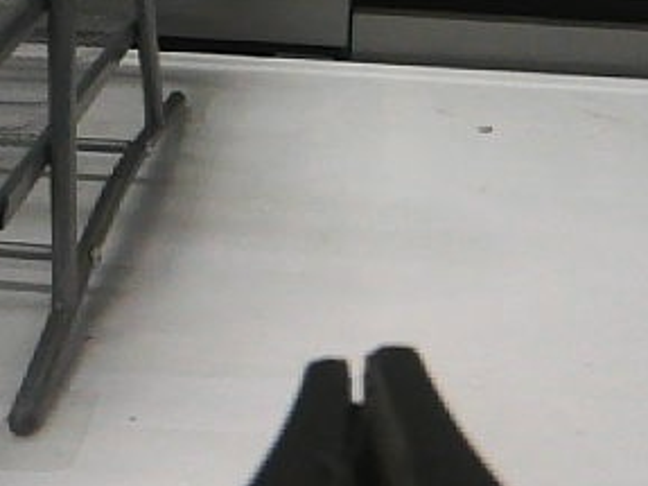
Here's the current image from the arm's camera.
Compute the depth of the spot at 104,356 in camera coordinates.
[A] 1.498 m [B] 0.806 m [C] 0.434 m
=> C
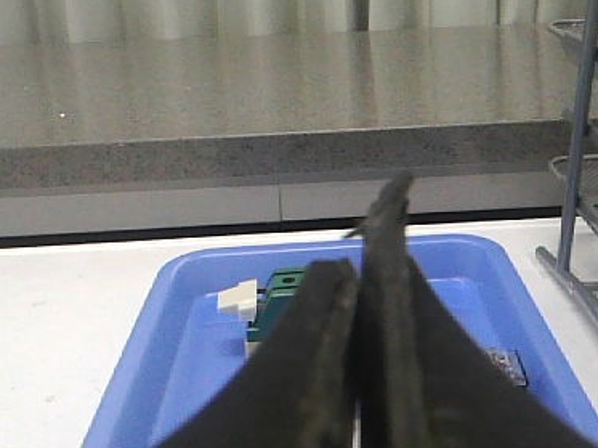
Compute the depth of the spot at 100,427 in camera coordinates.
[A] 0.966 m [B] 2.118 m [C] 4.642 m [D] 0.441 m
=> D
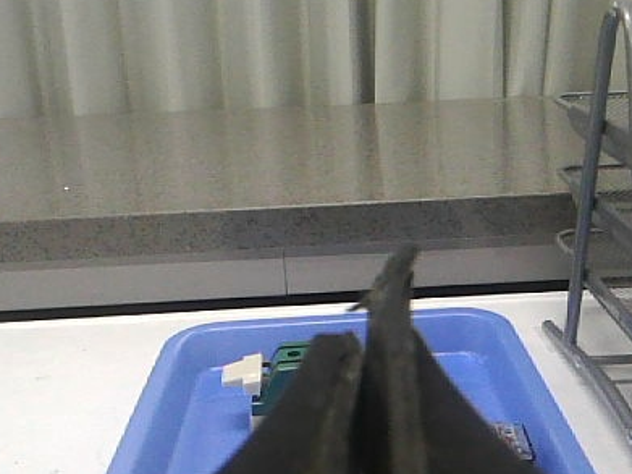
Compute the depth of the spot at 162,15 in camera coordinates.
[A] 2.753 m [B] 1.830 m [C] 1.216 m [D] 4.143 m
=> C
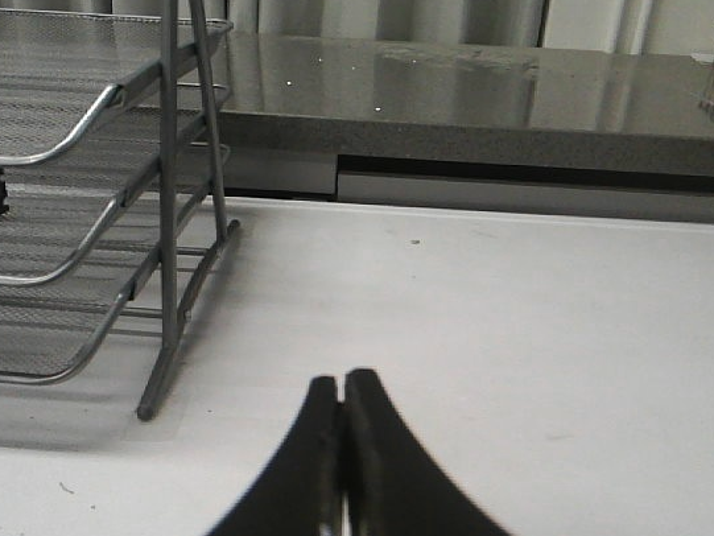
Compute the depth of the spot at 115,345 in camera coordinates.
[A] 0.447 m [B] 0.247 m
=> A
